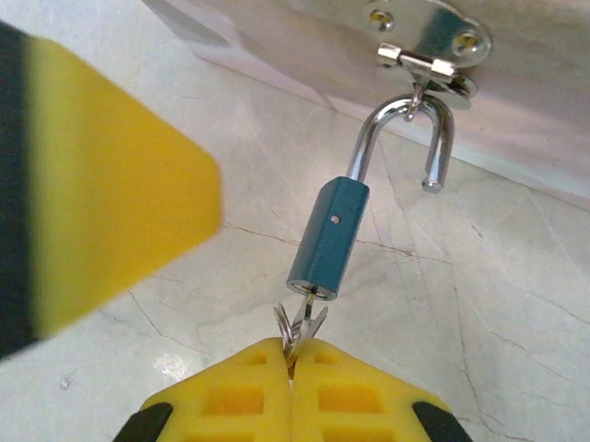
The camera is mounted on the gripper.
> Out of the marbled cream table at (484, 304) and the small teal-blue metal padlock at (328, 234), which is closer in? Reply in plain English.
That's the small teal-blue metal padlock.
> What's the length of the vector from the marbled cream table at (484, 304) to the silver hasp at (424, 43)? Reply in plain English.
It's about 0.091 m.
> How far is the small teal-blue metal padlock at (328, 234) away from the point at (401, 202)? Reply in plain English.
About 0.067 m apart.
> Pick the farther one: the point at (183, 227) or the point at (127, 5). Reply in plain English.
the point at (127, 5)
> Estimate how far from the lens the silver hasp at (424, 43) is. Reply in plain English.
That's 0.069 m.
